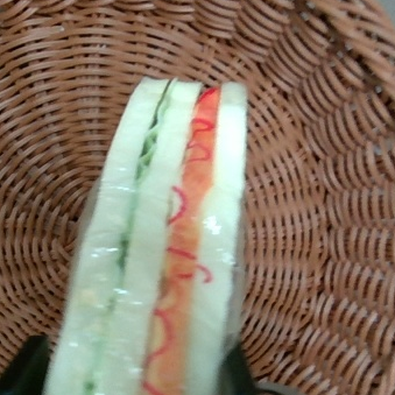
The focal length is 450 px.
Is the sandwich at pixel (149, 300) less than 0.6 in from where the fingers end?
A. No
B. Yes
A
